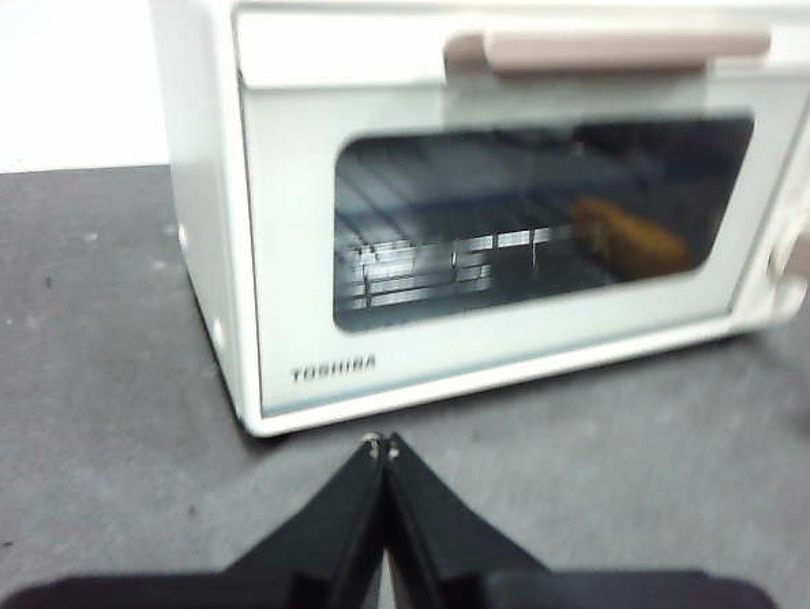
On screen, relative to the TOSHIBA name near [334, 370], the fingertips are lower.
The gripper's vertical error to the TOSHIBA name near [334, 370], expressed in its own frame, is 0.045 m down.
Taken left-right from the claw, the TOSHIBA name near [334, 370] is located 0.023 m to the left.
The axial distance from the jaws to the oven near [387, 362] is 0.161 m.
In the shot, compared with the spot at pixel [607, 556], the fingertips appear higher.
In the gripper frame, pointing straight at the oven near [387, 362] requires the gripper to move down.
